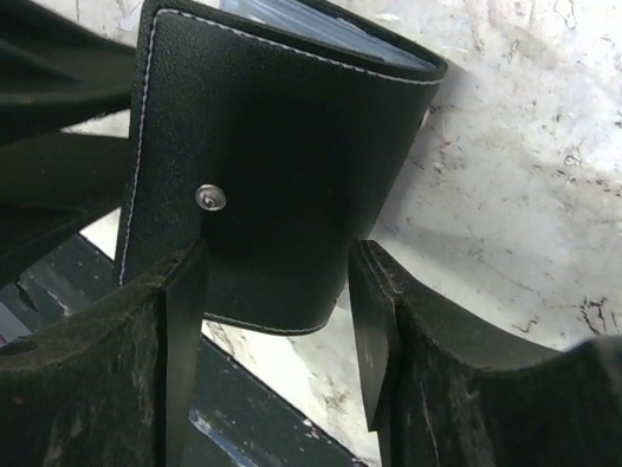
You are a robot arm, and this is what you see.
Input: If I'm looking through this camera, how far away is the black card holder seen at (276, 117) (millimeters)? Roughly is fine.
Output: I'd estimate 129 mm.
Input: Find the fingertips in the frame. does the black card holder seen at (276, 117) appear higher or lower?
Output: The black card holder seen at (276, 117) is higher in the frame.
